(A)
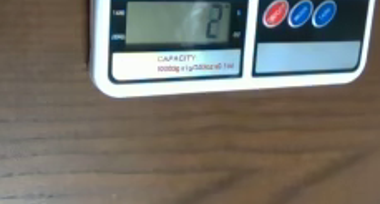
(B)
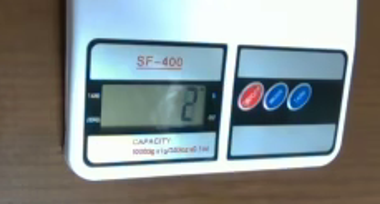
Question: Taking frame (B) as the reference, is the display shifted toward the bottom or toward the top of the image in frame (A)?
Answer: toward the top

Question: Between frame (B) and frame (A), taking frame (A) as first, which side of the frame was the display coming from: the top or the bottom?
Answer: the top

